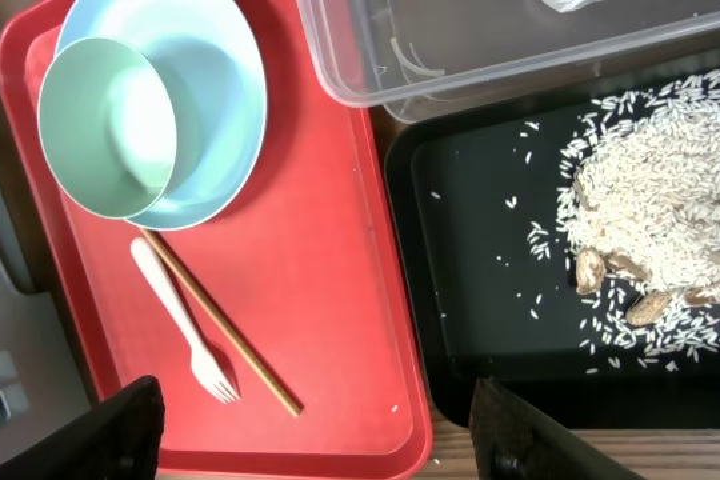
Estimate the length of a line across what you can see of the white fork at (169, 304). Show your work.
True span ≈ 15.4 cm
Edges: (133, 241), (225, 402)
Span in pixels = √((225 − 133)² + (402 − 241)²) = 185 px
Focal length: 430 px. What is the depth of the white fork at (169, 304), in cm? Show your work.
Distance from the camera = focal length × true span ÷ span in pixels = 430 × 15.4 ÷ 185 = 35.8 cm
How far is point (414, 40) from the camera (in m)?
0.258
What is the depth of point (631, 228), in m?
0.238
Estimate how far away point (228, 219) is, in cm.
32.8
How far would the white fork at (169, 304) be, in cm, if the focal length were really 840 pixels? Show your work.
Distance from the camera = focal length × true span ÷ span in pixels = 840 × 15.4 ÷ 185 = 69.9 cm
